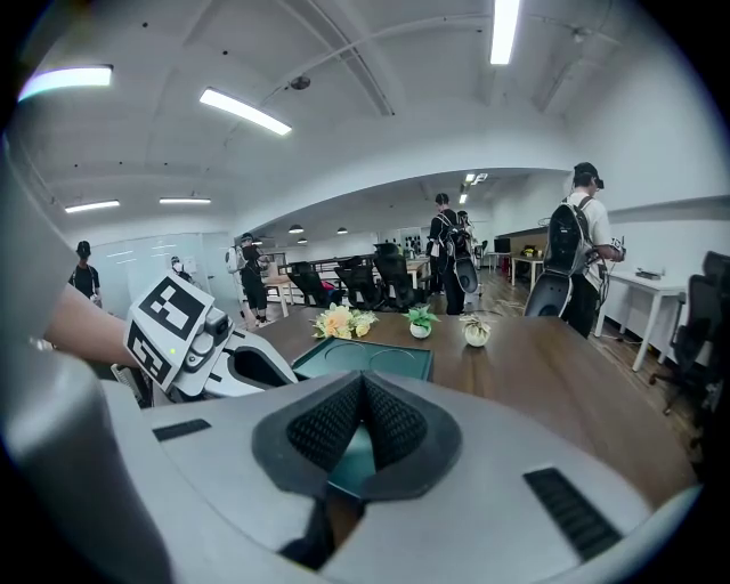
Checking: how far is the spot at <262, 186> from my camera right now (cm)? 351.0cm
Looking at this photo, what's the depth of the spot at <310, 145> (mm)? 2733mm
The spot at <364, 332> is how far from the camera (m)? 0.560m
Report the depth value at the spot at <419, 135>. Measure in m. 2.034m
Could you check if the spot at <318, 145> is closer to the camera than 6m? Yes
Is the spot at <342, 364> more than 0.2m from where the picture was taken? Yes
